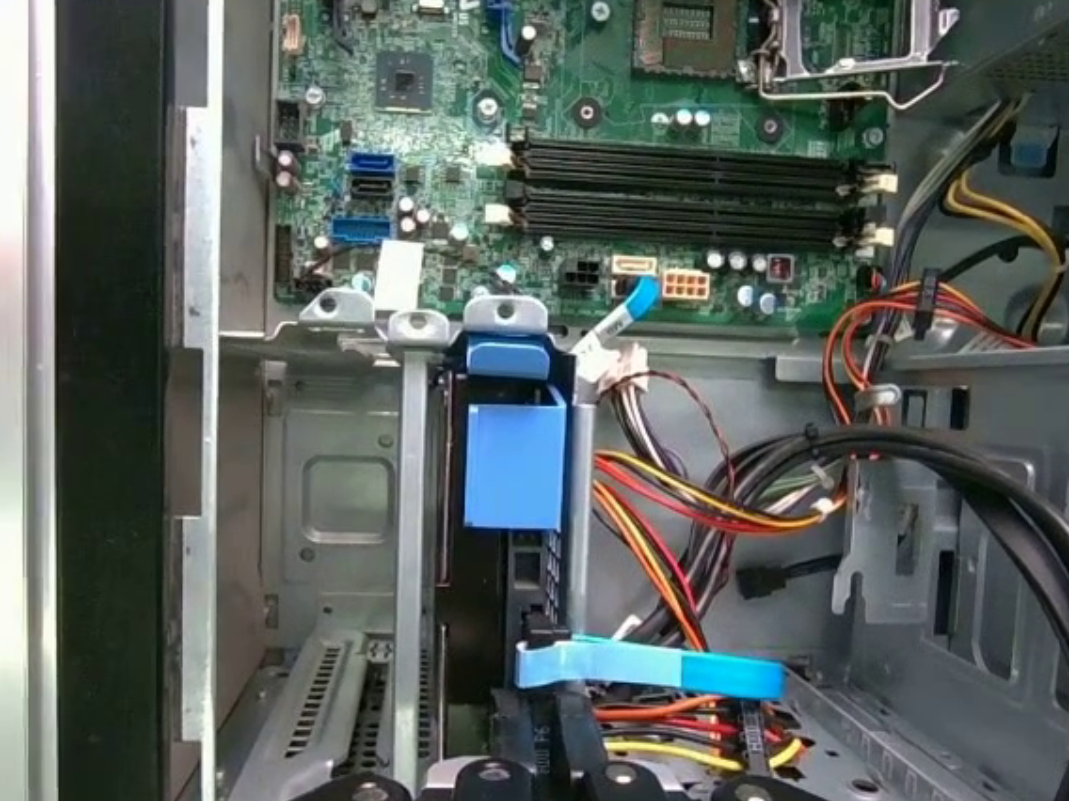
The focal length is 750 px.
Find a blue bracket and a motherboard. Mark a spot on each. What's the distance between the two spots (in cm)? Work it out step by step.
Blue bracket: pixel (584, 657), depth ≈ 15.2 cm
Motherboard: pixel (563, 134), depth ≈ 29.1 cm
Difference across the image ≈ 16.4 cm
Depth difference = 29.1 - 15.2 = 13.9 cm
Total distance = sqrt(difference across the image^2 + depth difference^2) = sqrt(16.4^2 + 13.9^2) = 21.5 cm
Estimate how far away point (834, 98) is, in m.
0.29
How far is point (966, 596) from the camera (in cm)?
31.1
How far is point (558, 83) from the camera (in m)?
0.29
